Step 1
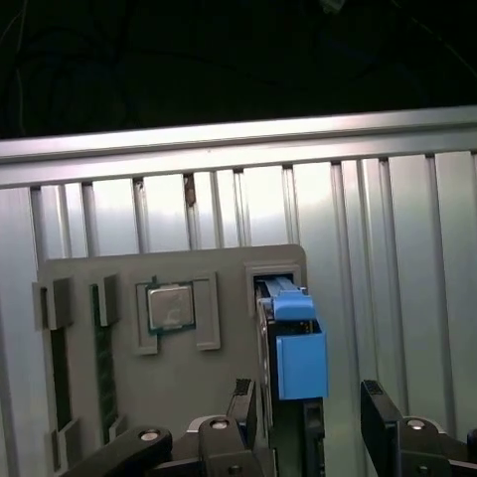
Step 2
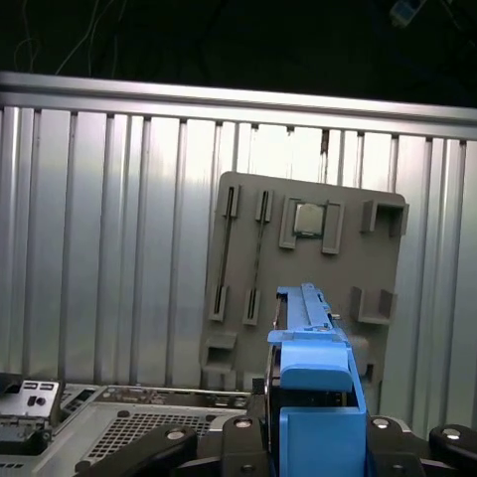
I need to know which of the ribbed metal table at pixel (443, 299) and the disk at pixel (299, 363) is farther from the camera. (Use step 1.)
ribbed metal table
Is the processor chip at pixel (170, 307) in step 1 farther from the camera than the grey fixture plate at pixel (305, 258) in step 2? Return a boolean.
False
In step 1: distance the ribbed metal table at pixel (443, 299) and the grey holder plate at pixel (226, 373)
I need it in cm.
18.9
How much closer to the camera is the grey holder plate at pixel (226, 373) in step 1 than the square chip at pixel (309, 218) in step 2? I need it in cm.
11.6
